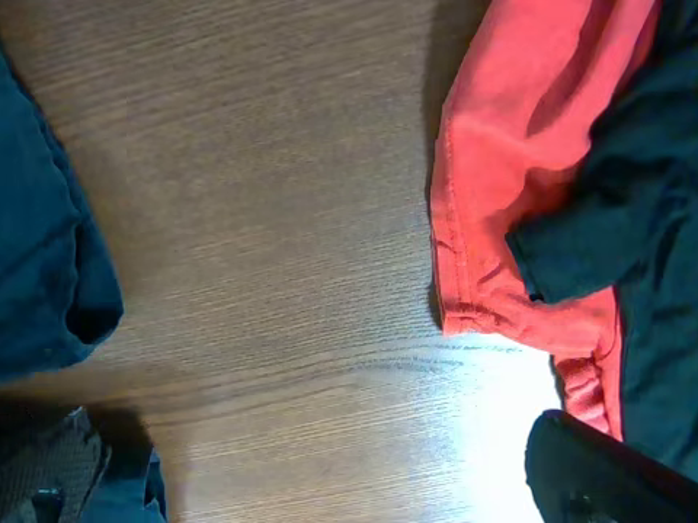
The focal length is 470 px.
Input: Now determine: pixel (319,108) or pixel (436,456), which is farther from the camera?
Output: pixel (436,456)
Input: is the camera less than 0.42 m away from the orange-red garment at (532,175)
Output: yes
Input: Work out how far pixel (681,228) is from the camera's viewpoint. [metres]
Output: approx. 0.247 m
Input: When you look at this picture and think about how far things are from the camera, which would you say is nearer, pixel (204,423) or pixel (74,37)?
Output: pixel (74,37)
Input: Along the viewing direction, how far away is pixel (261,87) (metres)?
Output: approx. 0.228 m
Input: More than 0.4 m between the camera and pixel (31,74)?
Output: no
